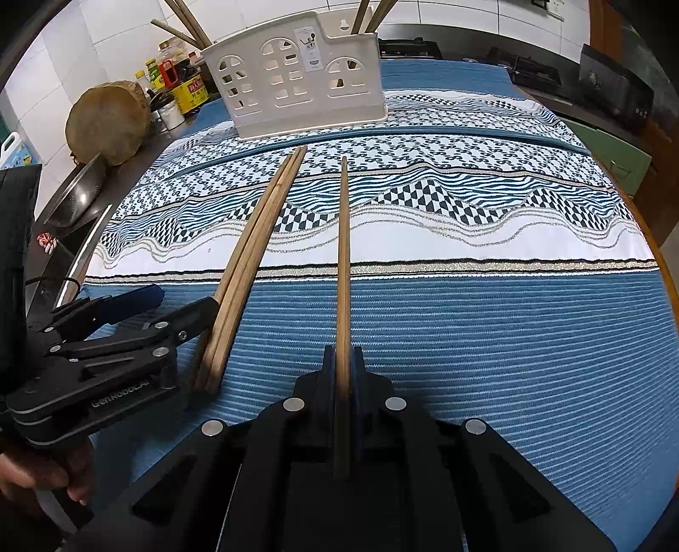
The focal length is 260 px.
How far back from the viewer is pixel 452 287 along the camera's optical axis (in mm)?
140

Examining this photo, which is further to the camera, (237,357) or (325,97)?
(325,97)

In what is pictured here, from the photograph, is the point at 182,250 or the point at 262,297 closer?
the point at 262,297

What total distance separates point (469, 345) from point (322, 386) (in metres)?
0.081

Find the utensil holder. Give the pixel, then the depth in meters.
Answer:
[297, 81], 0.208 meters

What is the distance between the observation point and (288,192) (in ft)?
0.682

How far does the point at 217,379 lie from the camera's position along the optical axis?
13.5cm

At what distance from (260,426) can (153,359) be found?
6.5 cm

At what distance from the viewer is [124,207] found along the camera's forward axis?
11.25 inches

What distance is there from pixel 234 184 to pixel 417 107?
0.238 metres

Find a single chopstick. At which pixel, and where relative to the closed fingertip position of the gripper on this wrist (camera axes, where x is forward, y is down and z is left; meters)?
[344, 255], offset (0.028, -0.057, -0.002)

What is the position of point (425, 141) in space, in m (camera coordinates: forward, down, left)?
(0.215, -0.144, -0.084)

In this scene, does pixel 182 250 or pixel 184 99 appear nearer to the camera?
pixel 182 250

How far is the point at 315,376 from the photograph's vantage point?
0.315ft

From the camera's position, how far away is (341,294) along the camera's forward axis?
0.462 ft

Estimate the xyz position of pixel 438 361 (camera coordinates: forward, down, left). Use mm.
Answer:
(122, 37, -50)

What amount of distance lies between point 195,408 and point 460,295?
171mm

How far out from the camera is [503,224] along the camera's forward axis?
0.154m

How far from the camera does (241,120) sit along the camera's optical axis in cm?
26.1
